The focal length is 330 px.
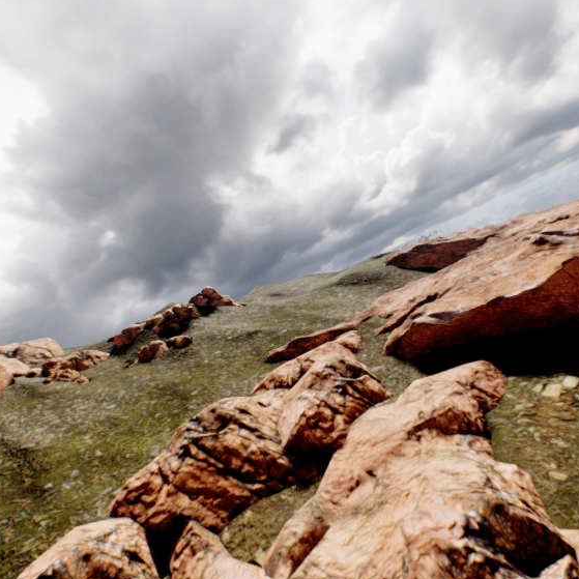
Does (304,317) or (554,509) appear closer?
(554,509)

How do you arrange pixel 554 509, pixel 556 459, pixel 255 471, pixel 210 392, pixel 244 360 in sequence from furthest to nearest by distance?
pixel 244 360, pixel 210 392, pixel 255 471, pixel 556 459, pixel 554 509

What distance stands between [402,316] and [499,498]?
39.9 m

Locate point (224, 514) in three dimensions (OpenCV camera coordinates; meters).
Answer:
(-5.86, 20.59, 30.11)

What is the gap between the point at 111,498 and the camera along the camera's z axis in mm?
36841

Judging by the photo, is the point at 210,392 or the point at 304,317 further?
the point at 304,317

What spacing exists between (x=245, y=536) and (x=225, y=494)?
4.27 meters

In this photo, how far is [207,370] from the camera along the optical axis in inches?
2493

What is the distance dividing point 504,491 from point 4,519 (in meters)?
49.0

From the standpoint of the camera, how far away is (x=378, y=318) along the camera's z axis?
64363mm

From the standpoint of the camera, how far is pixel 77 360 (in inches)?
3011

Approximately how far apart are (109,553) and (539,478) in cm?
3360

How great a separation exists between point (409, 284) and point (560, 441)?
50987 mm

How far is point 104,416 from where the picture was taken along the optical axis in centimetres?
5449

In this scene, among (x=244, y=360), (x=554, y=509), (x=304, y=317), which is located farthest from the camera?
(x=304, y=317)

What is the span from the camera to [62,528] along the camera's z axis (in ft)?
112

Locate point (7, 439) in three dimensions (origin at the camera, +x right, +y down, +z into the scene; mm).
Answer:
(-41751, 22554, 50836)

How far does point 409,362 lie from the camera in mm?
47201

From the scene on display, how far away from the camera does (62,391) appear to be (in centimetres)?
6445

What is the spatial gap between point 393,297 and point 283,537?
54.0m

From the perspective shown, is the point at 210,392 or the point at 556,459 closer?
the point at 556,459

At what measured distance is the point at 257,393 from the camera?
49828 millimetres

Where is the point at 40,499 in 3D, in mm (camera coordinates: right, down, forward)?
(-28146, 24065, 38560)
